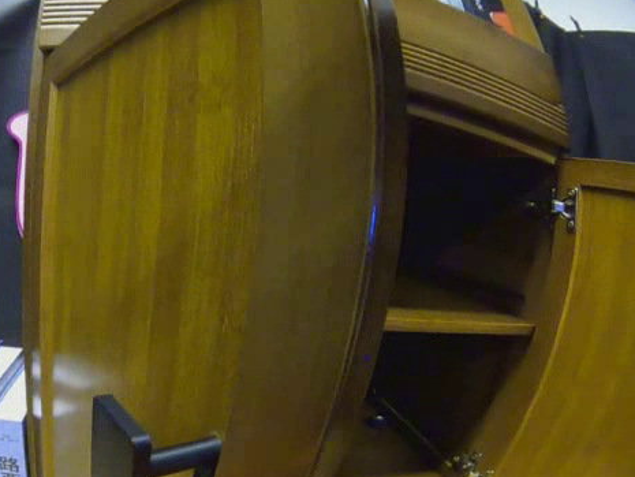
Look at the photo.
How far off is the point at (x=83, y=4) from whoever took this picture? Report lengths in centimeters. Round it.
About 26 centimeters.

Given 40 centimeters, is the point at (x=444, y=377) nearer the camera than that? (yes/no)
No.

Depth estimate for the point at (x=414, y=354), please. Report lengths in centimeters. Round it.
About 72 centimeters.

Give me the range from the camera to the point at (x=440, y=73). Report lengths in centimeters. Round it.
About 37 centimeters.

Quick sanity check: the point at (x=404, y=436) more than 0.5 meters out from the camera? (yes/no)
Yes.

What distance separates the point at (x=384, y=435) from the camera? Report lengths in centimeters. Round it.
About 66 centimeters.

